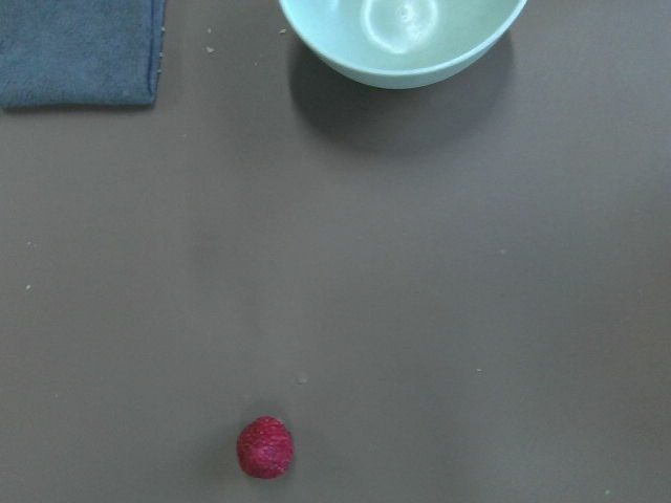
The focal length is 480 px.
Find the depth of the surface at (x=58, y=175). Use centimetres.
32.2 centimetres.
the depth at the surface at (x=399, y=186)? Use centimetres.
28.8 centimetres.
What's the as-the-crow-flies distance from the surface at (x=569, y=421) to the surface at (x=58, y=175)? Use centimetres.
34.7 centimetres.
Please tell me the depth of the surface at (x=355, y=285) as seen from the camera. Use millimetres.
285 millimetres.
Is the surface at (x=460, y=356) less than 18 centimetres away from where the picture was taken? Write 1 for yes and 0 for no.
0
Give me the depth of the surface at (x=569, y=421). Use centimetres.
26.0 centimetres.
